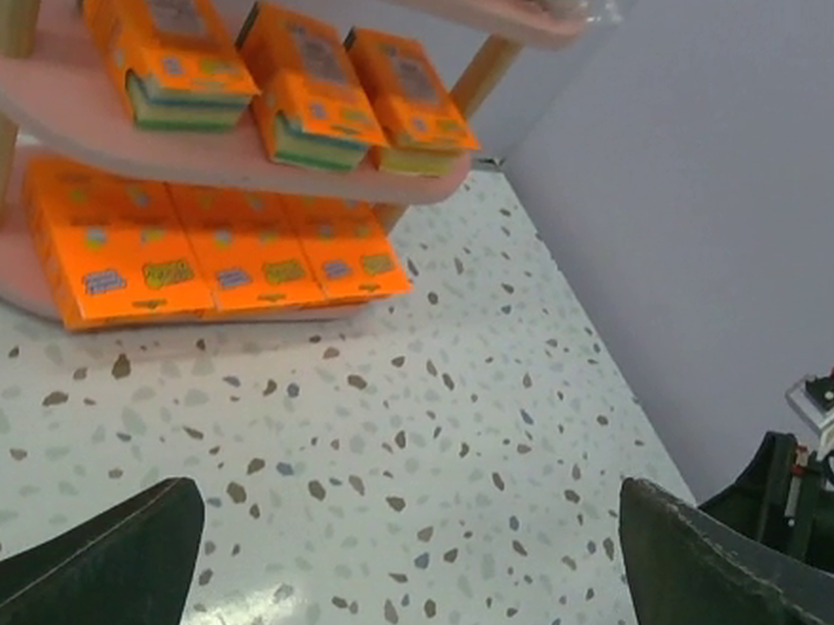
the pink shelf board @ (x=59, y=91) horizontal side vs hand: left
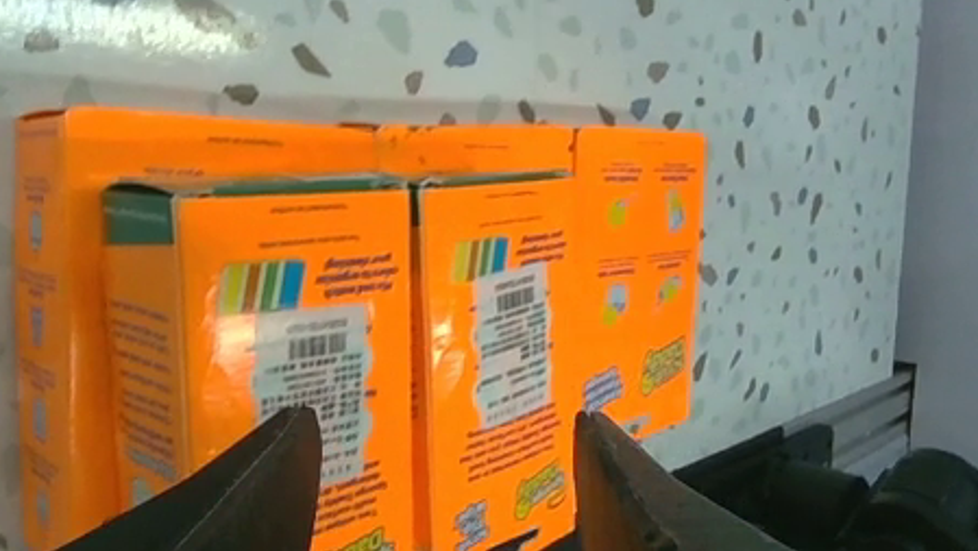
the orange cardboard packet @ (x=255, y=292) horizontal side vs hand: left
